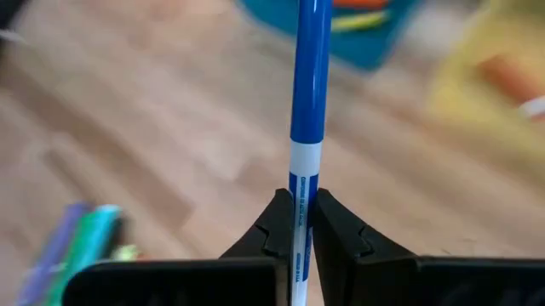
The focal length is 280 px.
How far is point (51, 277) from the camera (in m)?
0.314
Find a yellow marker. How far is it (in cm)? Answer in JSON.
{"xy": [368, 20], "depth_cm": 26.5}
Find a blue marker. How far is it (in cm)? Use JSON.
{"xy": [312, 75], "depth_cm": 8.9}
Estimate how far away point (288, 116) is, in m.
0.280
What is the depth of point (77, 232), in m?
0.311
